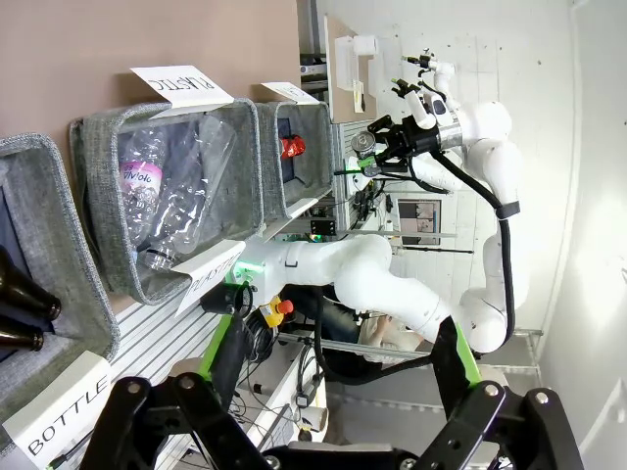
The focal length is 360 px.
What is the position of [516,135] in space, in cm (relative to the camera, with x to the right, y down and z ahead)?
(199.7, -103.0, 299.9)

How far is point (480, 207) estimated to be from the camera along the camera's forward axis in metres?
3.192

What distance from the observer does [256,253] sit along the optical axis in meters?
0.916

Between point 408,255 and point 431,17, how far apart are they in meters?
2.423

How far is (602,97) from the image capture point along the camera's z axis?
227.9 cm

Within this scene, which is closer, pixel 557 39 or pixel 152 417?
pixel 152 417

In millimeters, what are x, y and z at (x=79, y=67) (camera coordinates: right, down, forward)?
(-281, -208, 324)

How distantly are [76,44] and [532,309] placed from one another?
420.4cm

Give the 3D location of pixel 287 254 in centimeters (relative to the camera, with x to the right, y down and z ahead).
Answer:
(-6.6, 3.5, 89.0)

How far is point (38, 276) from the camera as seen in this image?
0.293 m

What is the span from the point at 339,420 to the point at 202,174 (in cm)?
294.0

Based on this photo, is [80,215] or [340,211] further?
[340,211]

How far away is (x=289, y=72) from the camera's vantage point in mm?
849

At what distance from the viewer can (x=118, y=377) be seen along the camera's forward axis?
0.569 m

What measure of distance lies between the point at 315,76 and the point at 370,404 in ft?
8.847

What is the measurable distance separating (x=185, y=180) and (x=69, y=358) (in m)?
0.331

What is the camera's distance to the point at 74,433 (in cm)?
26.3

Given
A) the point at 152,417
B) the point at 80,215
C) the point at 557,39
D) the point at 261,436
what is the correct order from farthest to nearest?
the point at 557,39, the point at 261,436, the point at 80,215, the point at 152,417

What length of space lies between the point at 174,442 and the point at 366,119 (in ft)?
7.407

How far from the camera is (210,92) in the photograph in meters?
0.442

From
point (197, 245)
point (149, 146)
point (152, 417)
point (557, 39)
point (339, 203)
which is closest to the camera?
point (152, 417)

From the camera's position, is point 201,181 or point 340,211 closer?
point 201,181

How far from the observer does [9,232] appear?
266 millimetres
